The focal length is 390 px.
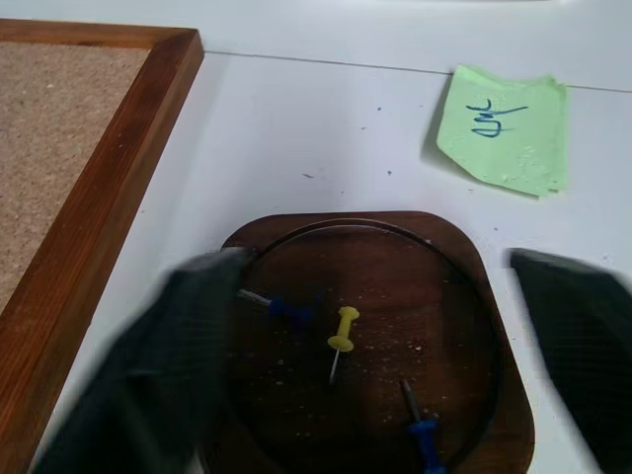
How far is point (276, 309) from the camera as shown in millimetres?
149

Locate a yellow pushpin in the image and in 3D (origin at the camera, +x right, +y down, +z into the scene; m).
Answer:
(342, 331), at (0.012, 0.035, 0.145)

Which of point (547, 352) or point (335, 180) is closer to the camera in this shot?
point (547, 352)

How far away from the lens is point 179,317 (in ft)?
0.217

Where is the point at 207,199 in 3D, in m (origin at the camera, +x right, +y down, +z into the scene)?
(-0.050, -0.018, 0.189)

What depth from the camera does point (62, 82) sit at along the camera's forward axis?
8.58 inches

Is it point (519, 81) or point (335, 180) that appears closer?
point (335, 180)

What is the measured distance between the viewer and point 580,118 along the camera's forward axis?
235mm

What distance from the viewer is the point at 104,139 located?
19.0 centimetres

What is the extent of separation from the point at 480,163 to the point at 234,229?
5.26 inches

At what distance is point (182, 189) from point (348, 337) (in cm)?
10.9

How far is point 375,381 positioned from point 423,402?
1.7 cm

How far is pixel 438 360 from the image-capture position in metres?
0.140

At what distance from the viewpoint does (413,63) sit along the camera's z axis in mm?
262

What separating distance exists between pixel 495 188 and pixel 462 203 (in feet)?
0.074

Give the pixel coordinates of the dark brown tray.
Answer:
[465,297]

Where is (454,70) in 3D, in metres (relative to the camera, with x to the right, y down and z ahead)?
(0.097, -0.112, 0.260)

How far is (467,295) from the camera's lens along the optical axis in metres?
0.156

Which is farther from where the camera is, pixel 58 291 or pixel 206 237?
pixel 206 237
